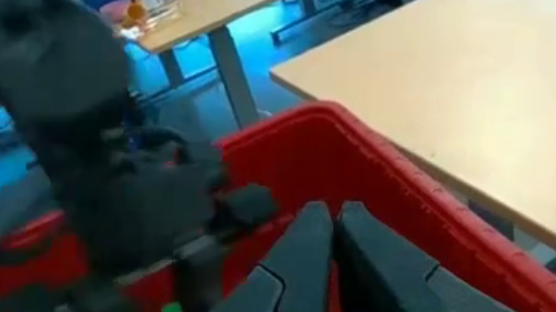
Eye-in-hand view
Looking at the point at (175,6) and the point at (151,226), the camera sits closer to the point at (151,226).
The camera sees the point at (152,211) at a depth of 0.320m.
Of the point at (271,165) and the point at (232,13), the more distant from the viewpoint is the point at (232,13).
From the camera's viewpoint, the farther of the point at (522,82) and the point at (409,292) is the point at (522,82).
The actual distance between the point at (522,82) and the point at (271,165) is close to 0.534m.
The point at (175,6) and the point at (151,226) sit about 2.046m from each other.
